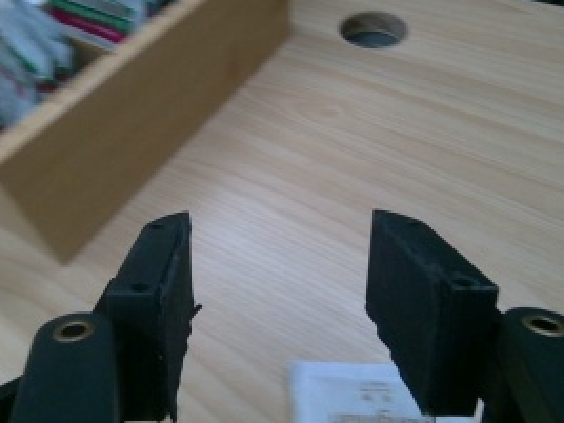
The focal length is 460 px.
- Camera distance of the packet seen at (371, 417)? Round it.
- 0.18 meters.
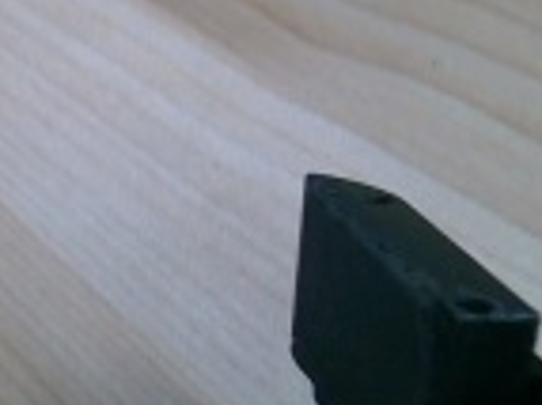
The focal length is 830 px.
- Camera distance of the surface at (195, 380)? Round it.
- 0.13 meters.
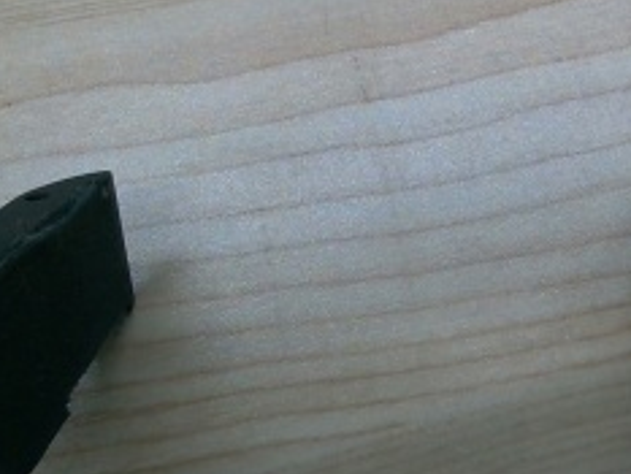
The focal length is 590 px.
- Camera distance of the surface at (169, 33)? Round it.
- 0.12 meters.
